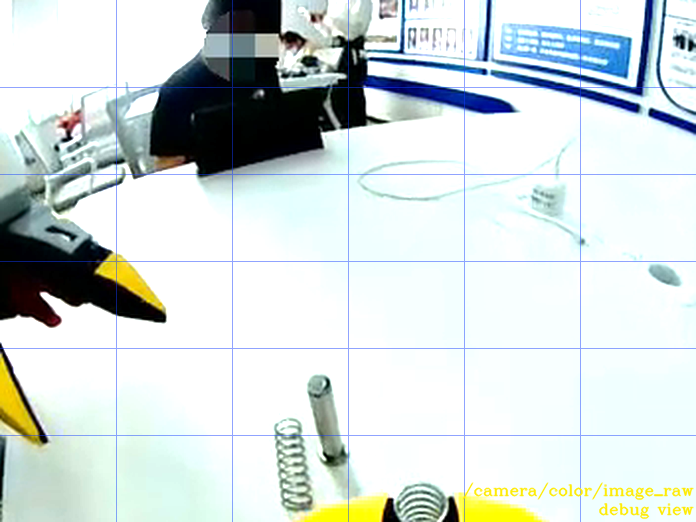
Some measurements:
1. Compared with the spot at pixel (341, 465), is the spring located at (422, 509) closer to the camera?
yes
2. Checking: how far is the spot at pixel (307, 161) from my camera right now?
681 millimeters
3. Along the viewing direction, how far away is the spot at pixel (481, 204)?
484 millimeters
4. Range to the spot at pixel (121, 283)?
187 millimeters
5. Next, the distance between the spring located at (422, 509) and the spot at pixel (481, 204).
429 millimeters
